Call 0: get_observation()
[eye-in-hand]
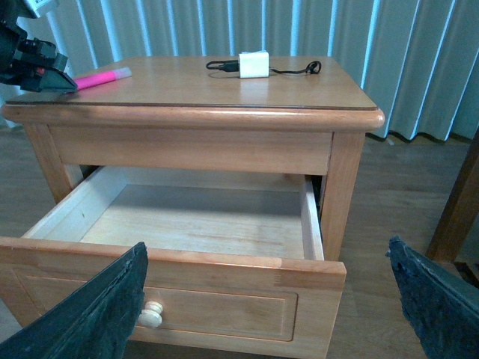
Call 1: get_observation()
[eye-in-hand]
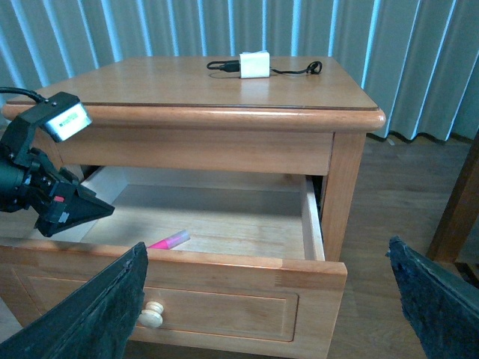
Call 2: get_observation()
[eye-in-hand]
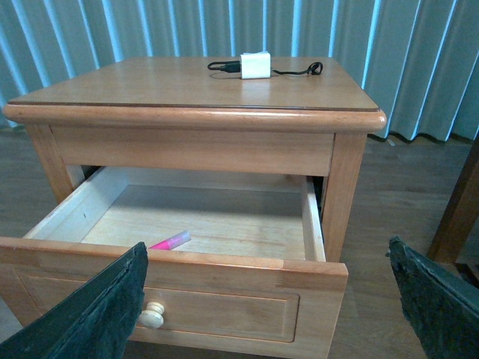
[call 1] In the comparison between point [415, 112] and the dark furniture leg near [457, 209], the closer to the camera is the dark furniture leg near [457, 209].
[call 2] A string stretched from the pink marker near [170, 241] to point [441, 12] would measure 53 in.
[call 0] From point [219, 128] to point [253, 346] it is 10 in.
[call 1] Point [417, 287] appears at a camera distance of 3 in.
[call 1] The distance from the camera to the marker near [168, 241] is 17 in.
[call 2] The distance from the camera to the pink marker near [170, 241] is 17 in.
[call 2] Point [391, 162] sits 50 in from the camera.
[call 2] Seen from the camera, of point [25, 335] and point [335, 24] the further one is point [335, 24].
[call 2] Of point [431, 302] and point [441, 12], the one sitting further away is point [441, 12].
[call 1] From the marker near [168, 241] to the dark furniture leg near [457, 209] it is 24 in.
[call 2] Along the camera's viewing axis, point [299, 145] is 15 in out.
